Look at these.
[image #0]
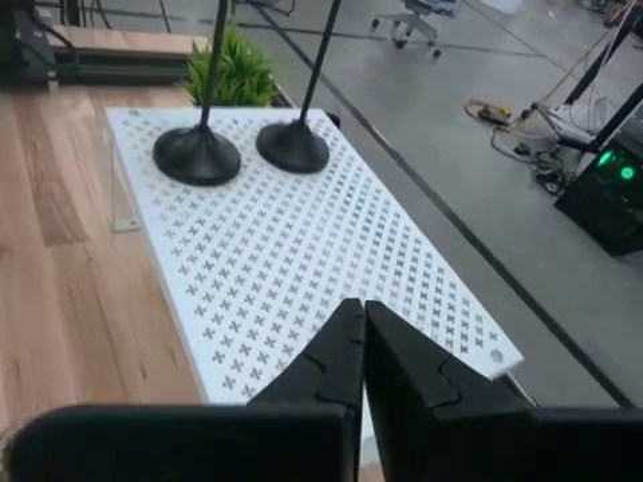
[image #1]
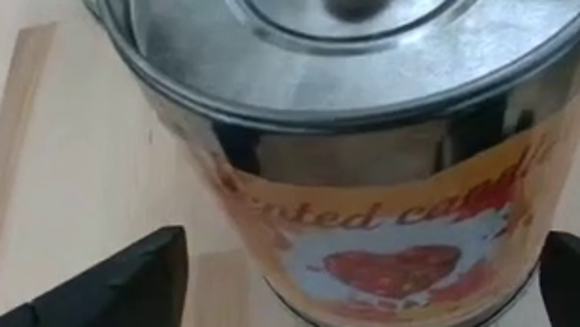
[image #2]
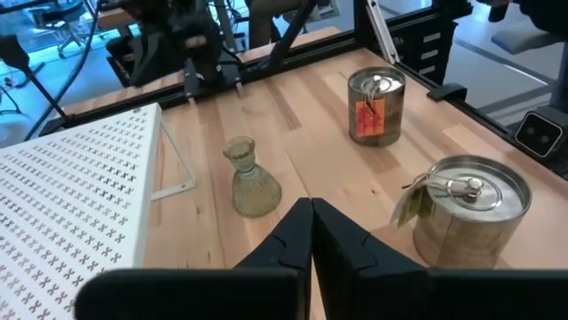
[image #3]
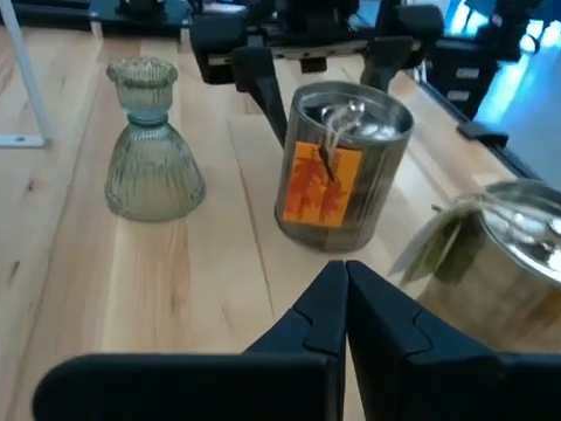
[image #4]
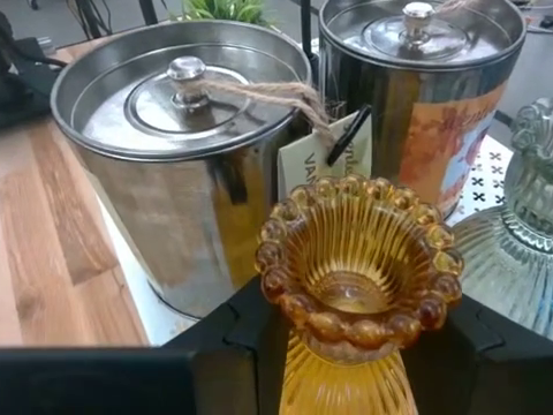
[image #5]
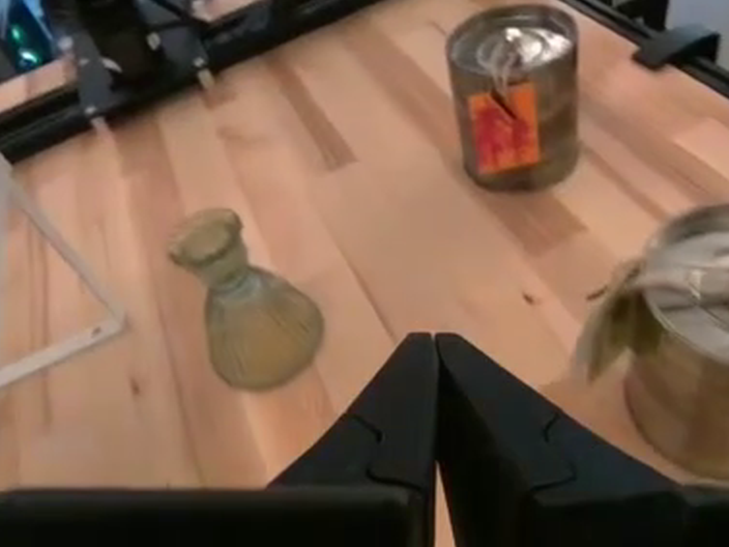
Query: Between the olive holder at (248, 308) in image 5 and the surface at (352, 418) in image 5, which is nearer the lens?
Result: The surface at (352, 418) in image 5.
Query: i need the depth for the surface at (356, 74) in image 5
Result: 22.6 inches.
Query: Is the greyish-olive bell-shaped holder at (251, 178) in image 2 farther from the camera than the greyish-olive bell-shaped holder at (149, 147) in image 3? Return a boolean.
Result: True
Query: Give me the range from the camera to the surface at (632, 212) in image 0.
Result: 89.2 inches.
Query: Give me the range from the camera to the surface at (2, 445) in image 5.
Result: 15.5 inches.
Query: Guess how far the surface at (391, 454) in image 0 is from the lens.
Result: 3.1 inches.
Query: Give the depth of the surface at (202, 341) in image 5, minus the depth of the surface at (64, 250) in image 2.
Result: 7.1 inches.
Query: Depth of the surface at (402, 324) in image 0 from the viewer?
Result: 3.5 inches.
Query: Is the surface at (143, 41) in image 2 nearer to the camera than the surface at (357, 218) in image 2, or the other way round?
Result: The surface at (357, 218) in image 2.
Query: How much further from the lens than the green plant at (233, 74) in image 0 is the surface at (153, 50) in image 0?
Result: 7.9 inches.
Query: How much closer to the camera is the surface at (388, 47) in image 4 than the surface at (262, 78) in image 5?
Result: 19.4 inches.
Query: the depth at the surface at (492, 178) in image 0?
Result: 99.8 inches.
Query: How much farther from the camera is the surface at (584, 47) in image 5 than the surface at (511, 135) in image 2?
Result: 4.5 inches.
